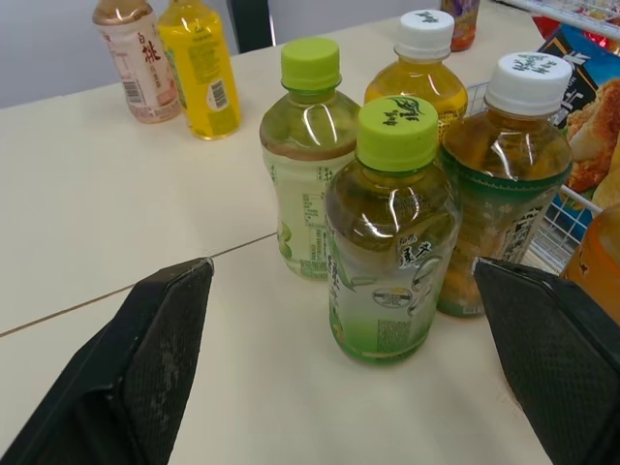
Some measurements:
| green-capped bottle pixel | (392, 232) |
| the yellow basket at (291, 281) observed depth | not in the image |
